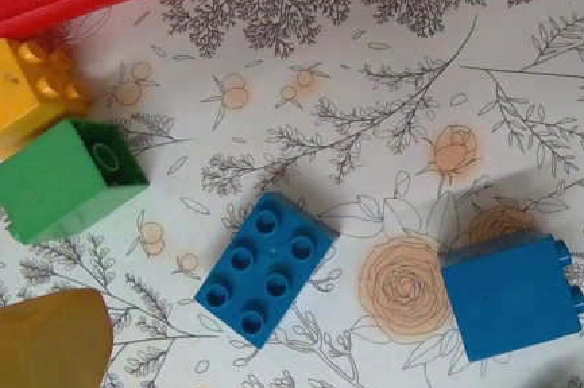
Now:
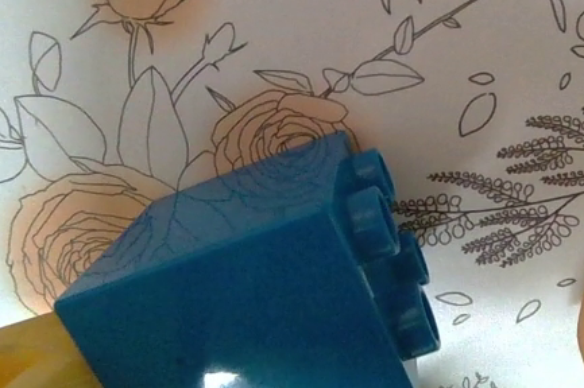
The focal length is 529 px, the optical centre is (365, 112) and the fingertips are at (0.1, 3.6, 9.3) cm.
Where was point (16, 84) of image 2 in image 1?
[387, 192]
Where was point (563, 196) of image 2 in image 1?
out of view
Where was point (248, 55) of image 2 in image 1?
[492, 190]
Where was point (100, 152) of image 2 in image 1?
[417, 227]
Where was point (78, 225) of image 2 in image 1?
[399, 262]
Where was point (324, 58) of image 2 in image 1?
[525, 194]
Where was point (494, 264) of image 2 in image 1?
out of view
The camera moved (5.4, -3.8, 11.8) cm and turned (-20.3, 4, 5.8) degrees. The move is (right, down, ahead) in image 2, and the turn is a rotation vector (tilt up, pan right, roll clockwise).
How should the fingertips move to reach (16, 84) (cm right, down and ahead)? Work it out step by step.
Match in image 1: (387, 192)
Lens distortion: small
Without the rotation = (387, 192) rotated by (20.3, -4, -5.8) degrees = (348, 2)
Disparity in x = 348 - 16 = 332 px
Pixels from centre = 348 - 365 = -17 px
Depth = (focal length · move right - pixels from centre · move ahead) / disparity = (529 · 5.4 - (-17) · 11.8) / 332 = (2856.6 - (-200.6)) / 332 = 3057.2 / 332 = 9.2 cm
Right of the camera = (x - centre x) · depth / focal length = (16 - 365) · 9.2 / 529 = -6.1 cm
Down from the camera = (y - centre y) · depth / focal length = (84 - 112) · 9.2 / 529 = -0.5 cm
Offset = (right, down, depth) - fingertips = (-6.1, -0.5, 9.2) - (0.1, 3.6, 9.3) = (-6.2, -4.1, -0.1) cm
If I closed now, would that point be between the fingertips? no
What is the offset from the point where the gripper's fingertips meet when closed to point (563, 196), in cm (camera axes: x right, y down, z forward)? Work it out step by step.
Match in image 1: out of view, so can't triangulate
Estimated depth ≈ 9.4 cm
Right of the camera = (x - centre x) · depth / focal length = (563 - 365) · 9.4 / 529 = 3.5 cm
Down from the camera = (y - centre y) · depth / focal length = (196 - 112) · 9.4 / 529 = 1.5 cm
Offset = (right, down, depth) - fingertips = (3.5, 1.5, 9.4) - (0.1, 3.6, 9.3) = (3.4, -2.1, 0.1) cm
If I closed now, would that point be between the fingertips? no
